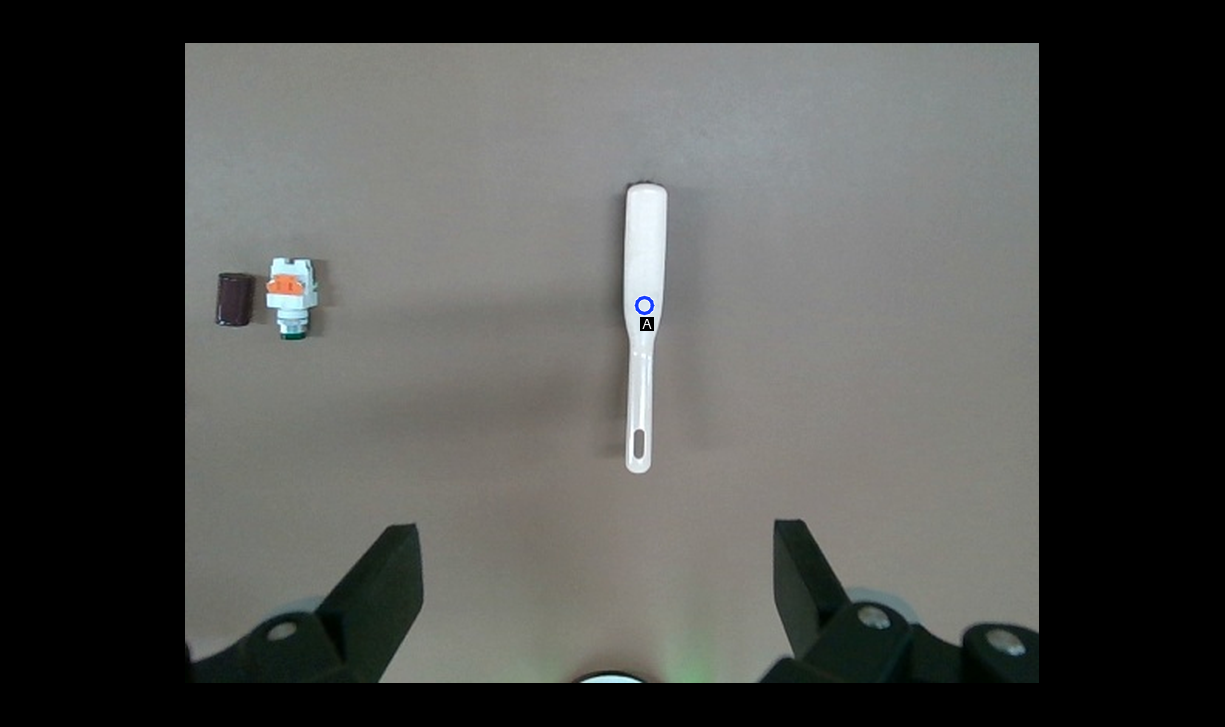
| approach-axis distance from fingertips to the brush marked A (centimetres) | 42.6 |
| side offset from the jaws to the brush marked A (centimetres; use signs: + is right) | 2.1 |
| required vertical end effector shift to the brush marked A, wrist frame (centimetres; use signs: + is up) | 2.0 |
